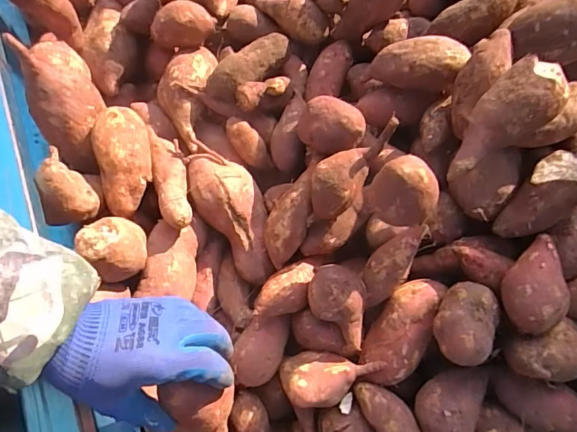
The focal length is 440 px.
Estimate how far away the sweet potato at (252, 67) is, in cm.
58.7
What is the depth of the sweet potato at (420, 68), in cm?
51.1
